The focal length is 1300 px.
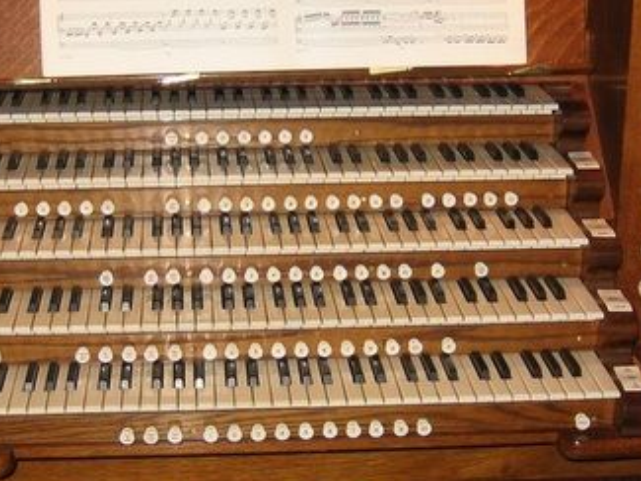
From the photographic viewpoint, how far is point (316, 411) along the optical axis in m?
2.65

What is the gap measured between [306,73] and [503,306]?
2.18ft

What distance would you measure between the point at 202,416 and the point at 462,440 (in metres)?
0.54

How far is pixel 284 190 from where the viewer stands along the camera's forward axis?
2.81 metres

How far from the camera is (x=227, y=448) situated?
265cm

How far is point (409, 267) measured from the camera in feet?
9.11

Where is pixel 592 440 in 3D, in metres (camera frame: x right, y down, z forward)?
(0.56, 0.41, 2.70)

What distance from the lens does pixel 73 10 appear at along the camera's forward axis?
2.81 metres

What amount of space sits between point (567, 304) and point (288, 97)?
30.5 inches

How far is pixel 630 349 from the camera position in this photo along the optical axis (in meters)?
2.76

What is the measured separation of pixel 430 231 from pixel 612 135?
20.1 inches

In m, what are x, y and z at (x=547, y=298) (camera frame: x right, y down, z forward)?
(0.48, 0.12, 2.78)

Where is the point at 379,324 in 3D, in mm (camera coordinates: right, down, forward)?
(122, 174, 2700)

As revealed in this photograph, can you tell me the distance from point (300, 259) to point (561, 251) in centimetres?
57

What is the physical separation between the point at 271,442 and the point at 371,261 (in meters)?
0.44

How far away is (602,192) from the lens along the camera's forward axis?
2.85 meters

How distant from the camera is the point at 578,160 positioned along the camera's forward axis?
2890mm

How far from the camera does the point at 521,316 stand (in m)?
2.72
